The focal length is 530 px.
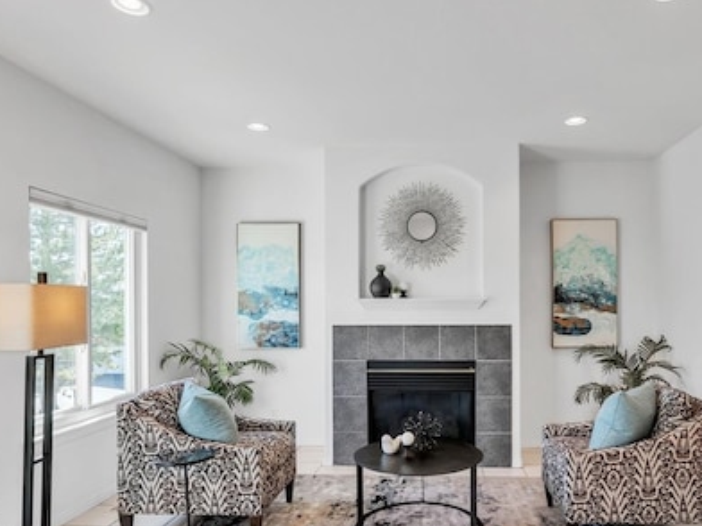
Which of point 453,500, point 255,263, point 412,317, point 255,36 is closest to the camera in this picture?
point 255,36

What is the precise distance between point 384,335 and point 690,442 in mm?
2527

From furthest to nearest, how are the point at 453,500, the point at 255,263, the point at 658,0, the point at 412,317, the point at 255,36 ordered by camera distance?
the point at 255,263, the point at 412,317, the point at 453,500, the point at 255,36, the point at 658,0

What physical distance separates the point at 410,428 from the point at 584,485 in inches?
40.2

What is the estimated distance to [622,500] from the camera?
8.38 feet

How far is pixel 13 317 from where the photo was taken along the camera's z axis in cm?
269

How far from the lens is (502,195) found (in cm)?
445

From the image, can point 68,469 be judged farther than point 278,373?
No

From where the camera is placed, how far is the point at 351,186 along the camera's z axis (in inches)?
185

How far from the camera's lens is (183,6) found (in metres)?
2.57

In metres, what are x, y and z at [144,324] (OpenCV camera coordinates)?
(-1.67, 0.52, 4.59)

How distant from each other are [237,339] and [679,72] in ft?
14.0

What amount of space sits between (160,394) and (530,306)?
3269mm

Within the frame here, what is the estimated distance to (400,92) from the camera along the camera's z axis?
345cm

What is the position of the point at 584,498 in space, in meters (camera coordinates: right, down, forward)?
(1.23, 1.24, 2.59)

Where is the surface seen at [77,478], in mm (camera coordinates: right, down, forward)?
(-1759, 1422, 3626)

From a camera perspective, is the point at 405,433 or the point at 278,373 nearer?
the point at 405,433

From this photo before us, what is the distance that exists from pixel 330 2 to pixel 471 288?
2749 mm

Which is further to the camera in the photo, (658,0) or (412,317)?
(412,317)

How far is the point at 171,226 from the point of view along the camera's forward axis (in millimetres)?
4982

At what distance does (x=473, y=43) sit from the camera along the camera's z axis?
2760 millimetres

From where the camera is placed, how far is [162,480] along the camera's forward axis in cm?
304

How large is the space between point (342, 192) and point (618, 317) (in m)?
2.80
